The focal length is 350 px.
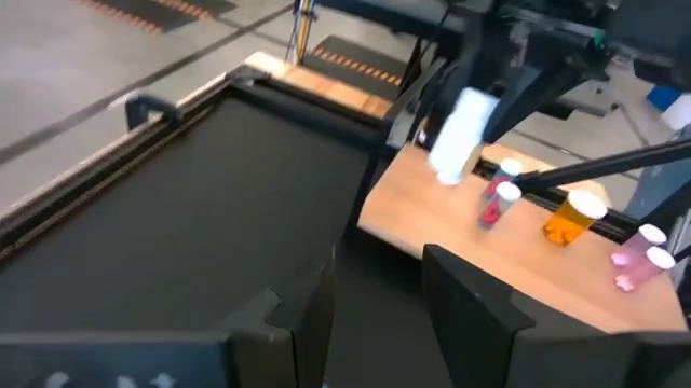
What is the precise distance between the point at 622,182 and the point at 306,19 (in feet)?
7.599

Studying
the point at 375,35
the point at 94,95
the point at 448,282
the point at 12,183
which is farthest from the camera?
the point at 375,35

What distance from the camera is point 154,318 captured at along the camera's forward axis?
314 millimetres

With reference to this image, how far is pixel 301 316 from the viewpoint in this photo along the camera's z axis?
6.3cm

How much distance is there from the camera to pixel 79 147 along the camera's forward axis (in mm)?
1549

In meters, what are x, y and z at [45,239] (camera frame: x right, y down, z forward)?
(-0.298, 0.042, 0.340)

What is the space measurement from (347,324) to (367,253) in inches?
3.82

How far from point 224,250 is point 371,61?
2.770 meters

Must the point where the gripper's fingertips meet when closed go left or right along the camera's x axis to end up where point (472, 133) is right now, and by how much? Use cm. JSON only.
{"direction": "right", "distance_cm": 7.8}

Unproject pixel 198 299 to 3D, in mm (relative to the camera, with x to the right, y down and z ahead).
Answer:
(-145, 98, 336)

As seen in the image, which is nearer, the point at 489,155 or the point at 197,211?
the point at 197,211

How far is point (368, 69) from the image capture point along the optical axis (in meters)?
2.754

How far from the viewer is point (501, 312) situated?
0.209 feet

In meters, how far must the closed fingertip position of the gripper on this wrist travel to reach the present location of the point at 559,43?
0.174

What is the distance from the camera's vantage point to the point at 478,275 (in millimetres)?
81

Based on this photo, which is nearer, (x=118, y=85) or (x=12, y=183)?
(x=12, y=183)

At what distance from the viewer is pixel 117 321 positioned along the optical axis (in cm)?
30.4

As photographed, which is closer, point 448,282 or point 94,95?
point 448,282

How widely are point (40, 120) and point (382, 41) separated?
263.6 centimetres

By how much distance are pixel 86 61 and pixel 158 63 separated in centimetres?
37.1

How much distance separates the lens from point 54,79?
183.8 cm

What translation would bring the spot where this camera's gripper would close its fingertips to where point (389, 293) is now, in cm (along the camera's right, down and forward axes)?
(3.6, 8.9, 28.3)

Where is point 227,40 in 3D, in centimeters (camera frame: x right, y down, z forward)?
(-91.2, -118.4, 261.8)

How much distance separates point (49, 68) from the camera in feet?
6.190

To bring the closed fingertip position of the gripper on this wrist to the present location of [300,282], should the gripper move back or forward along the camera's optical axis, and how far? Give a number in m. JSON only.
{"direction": "back", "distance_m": 0.032}

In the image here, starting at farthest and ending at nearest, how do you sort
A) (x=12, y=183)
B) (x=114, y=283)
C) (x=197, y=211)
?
(x=12, y=183) > (x=197, y=211) > (x=114, y=283)

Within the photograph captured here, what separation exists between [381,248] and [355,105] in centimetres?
33.3
